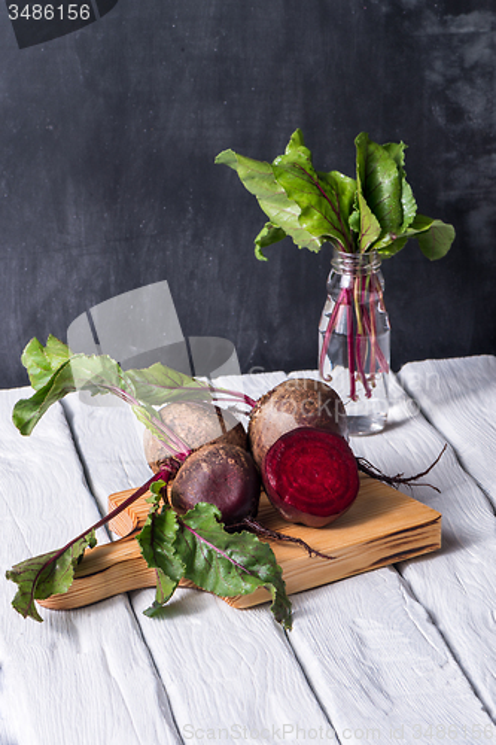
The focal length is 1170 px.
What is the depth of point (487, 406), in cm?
112.8
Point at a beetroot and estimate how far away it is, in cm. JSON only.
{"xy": [192, 429], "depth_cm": 88.6}
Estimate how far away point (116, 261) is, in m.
1.24
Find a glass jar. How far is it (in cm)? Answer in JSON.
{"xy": [356, 340], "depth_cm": 104.6}
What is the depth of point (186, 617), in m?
0.81
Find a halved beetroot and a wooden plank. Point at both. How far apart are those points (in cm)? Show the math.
Halved beetroot: pixel (310, 476), depth ≈ 84.6 cm
Wooden plank: pixel (344, 538), depth ≈ 84.9 cm
Difference in the image plane ≈ 5.2 cm
Depth difference = 84.9 − 84.6 = 0.3 cm
Straight-line distance = √(difference in the image plane² + depth difference²) = √(5.2² + 0.3²) = 5.2 cm
